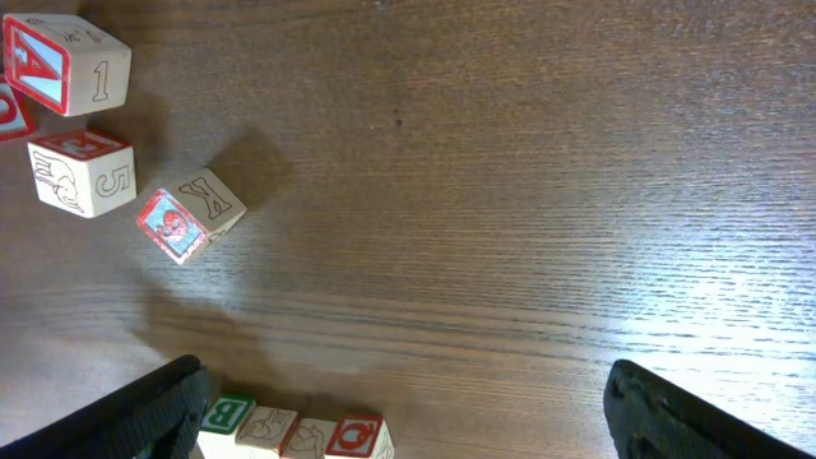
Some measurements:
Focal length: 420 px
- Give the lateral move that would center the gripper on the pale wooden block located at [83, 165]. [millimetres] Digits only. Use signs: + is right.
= -146
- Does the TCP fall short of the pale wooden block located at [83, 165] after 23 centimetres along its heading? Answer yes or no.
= No
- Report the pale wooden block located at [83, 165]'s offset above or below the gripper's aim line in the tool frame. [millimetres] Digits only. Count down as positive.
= -20
